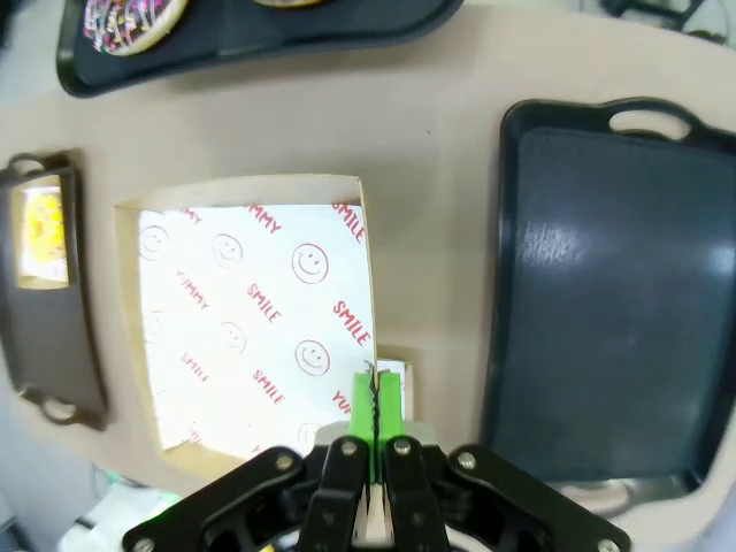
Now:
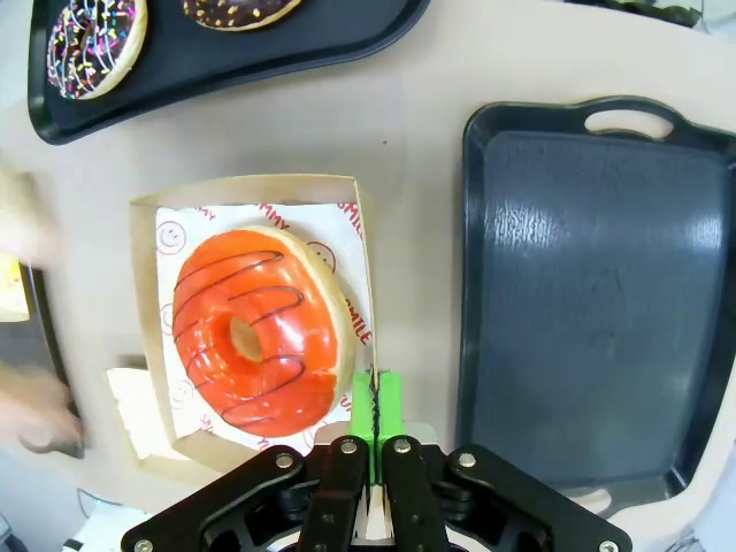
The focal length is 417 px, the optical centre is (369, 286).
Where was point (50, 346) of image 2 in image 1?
[84, 318]
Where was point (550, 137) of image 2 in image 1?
[577, 137]
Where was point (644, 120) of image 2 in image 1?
[663, 121]
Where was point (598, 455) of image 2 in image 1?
[615, 450]
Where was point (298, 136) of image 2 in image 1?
[346, 126]
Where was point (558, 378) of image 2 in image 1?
[580, 368]
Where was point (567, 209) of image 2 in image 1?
[592, 204]
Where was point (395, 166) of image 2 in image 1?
[434, 157]
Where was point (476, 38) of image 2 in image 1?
[512, 44]
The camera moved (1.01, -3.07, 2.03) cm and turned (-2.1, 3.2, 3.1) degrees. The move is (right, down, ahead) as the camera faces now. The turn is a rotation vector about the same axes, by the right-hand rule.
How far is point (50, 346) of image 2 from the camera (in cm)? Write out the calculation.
Same point in image 1: (84, 318)
Lens distortion: too large to triangulate
Depth ≈ 41.7 cm
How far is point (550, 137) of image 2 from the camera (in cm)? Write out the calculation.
Same point in image 1: (577, 137)
Lens distortion: too large to triangulate
Depth ≈ 29.7 cm
